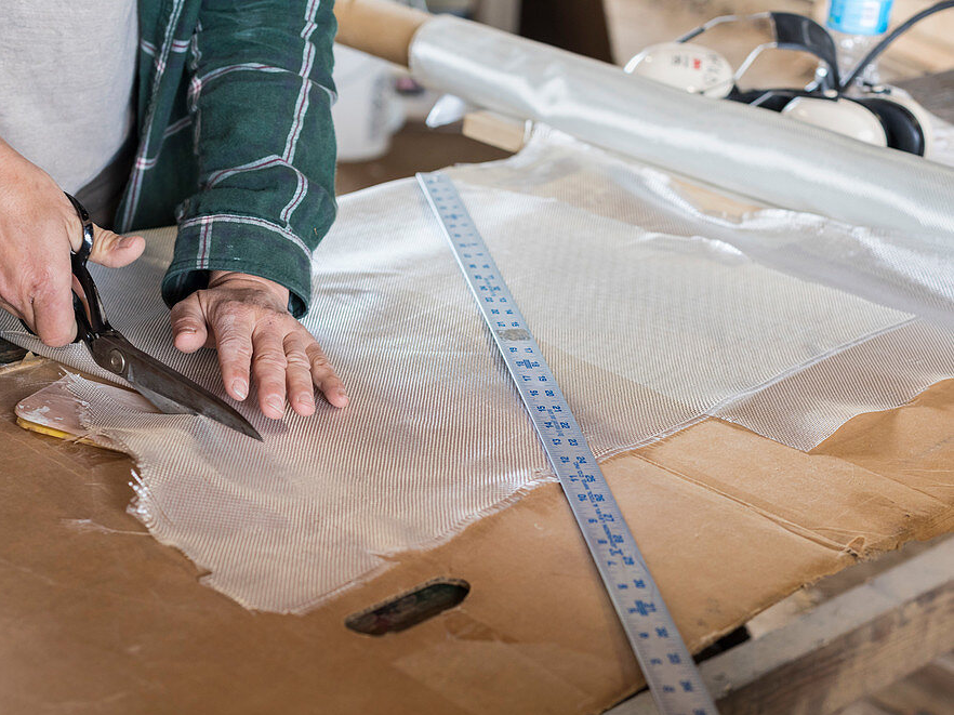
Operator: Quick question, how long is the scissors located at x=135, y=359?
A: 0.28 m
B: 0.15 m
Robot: A
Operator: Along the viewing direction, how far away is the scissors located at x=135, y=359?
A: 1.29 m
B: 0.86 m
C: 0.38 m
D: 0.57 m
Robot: A
